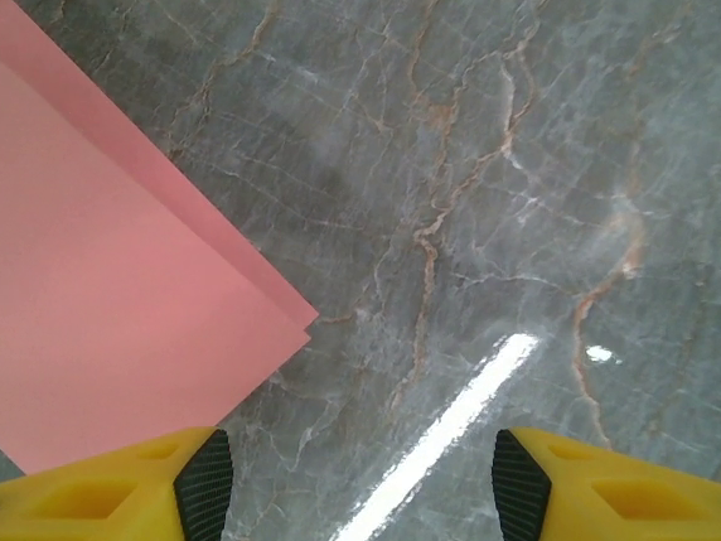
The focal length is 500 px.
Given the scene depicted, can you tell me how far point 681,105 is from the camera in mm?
203

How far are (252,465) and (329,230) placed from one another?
8.0cm

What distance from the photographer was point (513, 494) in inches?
3.32

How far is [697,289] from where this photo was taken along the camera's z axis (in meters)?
0.20

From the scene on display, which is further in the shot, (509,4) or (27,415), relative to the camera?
(509,4)

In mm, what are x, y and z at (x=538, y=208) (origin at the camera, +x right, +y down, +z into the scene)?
(67, -23, 185)

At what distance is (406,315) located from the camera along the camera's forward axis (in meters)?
0.17

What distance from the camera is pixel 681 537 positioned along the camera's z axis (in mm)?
58

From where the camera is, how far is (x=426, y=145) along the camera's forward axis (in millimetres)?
179

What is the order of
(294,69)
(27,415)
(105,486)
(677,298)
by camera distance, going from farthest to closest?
(677,298), (294,69), (27,415), (105,486)

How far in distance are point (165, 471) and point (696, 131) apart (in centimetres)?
22.9

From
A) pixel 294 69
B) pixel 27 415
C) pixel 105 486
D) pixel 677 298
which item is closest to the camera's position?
pixel 105 486

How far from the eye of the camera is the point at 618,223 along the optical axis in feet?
0.63

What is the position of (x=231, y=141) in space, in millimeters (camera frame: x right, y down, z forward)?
(-44, -43, 166)

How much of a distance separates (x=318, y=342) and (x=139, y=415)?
6.0 cm

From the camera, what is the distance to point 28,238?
0.15 meters

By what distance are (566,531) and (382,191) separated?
128mm

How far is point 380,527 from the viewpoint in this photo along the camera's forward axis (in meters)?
0.16

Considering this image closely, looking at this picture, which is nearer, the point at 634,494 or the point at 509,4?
the point at 634,494

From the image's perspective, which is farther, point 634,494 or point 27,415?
point 27,415

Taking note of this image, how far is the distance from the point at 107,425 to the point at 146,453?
3.37 inches

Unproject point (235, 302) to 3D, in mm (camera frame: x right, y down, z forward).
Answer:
(-41, 10, 161)

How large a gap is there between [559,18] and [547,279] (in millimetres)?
105
